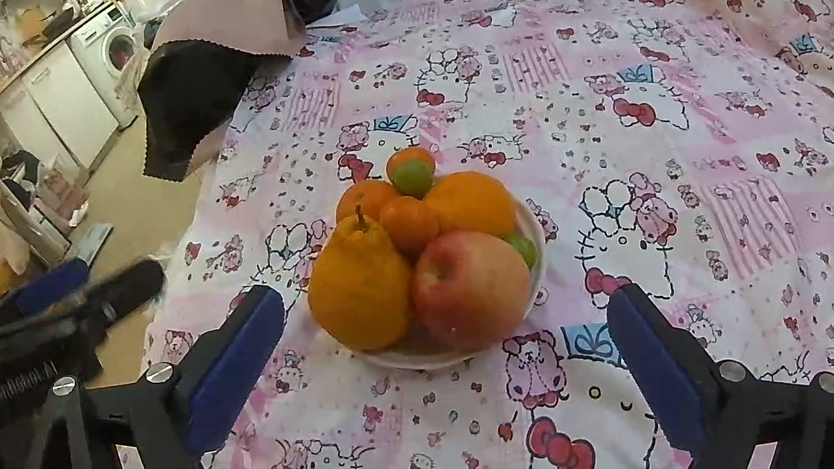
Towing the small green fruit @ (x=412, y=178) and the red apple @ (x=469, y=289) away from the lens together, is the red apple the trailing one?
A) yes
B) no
A)
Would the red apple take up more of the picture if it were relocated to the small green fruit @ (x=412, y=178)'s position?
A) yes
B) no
B)
